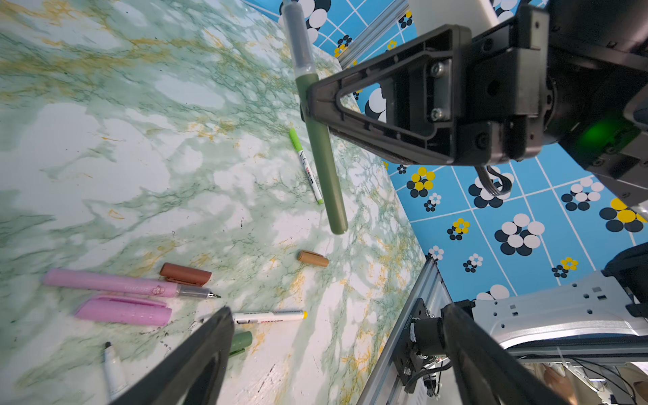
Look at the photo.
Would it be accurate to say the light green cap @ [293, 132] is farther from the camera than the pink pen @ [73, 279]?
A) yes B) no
A
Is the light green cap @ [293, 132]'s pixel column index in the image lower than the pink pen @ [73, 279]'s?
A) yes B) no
B
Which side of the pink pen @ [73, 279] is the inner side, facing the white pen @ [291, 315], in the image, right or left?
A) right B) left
A
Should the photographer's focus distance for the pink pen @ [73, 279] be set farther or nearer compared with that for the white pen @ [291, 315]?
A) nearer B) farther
A
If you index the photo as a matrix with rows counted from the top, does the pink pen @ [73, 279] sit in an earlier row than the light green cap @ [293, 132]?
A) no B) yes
A
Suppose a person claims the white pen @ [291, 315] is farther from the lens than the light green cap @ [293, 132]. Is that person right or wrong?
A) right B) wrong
B
